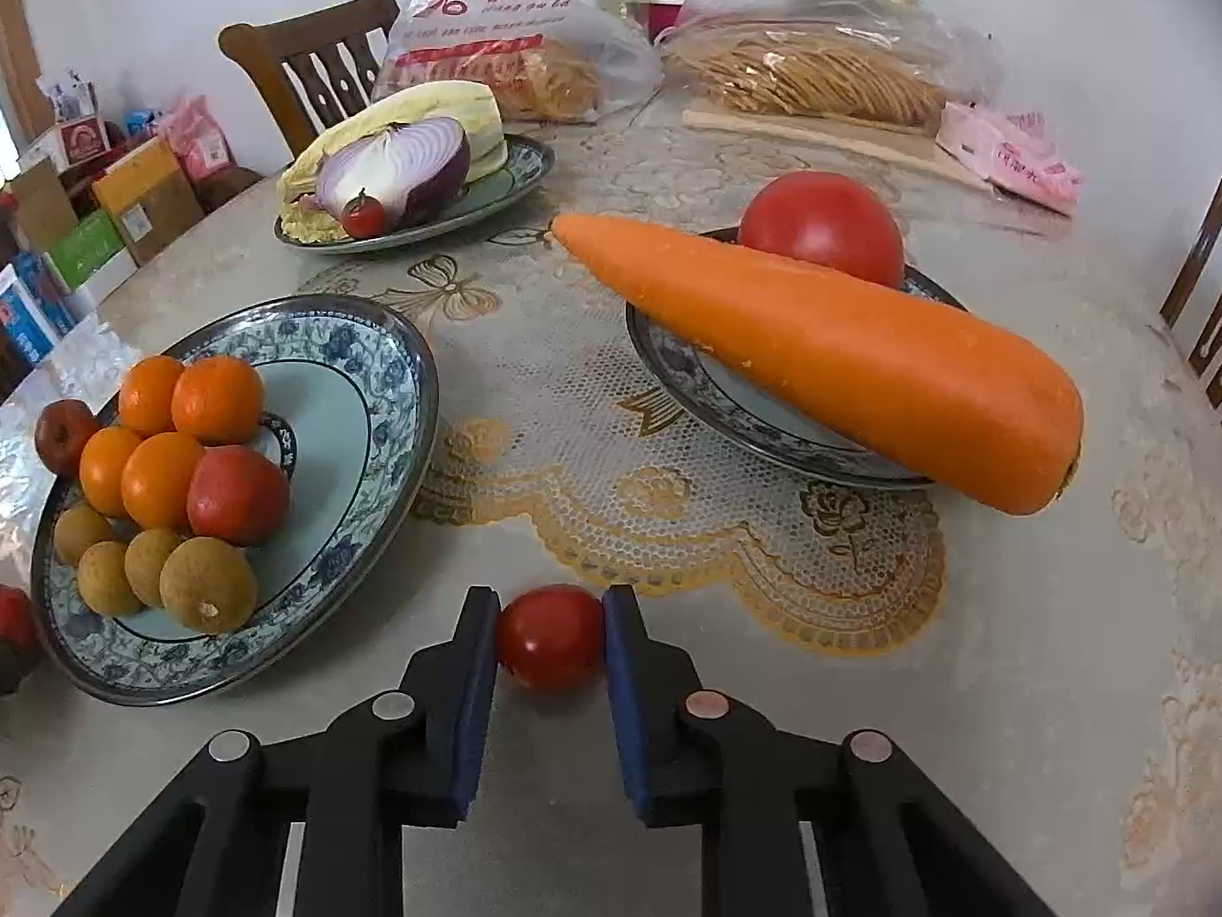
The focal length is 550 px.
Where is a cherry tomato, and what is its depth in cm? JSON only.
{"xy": [549, 628], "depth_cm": 10.9}
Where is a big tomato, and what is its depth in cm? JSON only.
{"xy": [819, 217], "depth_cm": 15.4}
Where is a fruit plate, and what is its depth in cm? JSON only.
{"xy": [348, 373], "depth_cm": 19.0}
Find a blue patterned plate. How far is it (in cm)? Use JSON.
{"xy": [702, 385], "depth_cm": 16.0}
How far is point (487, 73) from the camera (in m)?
0.37
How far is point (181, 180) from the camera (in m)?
1.23
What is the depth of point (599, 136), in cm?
36.9
